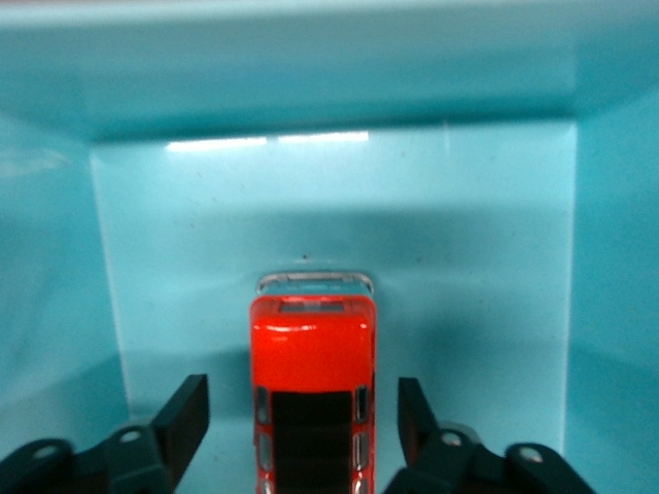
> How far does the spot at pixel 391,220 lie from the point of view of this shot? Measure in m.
~0.181 m.
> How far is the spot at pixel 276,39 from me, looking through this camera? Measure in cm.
~9.0 cm.
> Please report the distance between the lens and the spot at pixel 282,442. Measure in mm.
~141 mm.
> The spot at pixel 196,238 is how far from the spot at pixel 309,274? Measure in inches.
~2.1 in.
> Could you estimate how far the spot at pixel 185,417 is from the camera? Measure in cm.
~12.9 cm.
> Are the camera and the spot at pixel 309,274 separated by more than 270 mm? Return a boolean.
False
